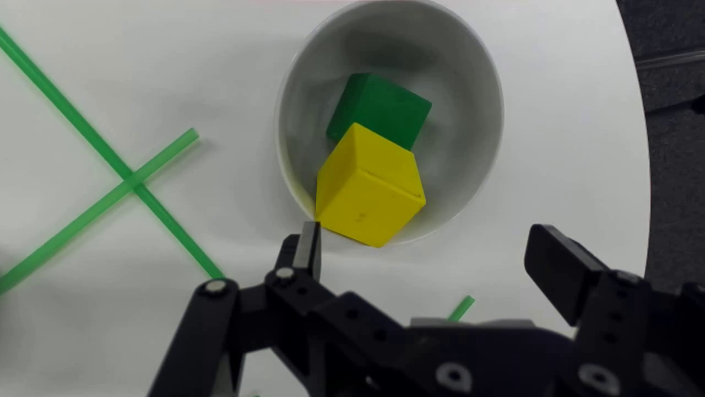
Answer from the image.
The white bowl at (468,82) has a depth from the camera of 26.1 cm.
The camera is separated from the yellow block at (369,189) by 20.9 cm.
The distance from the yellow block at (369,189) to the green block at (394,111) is 7.2 cm.
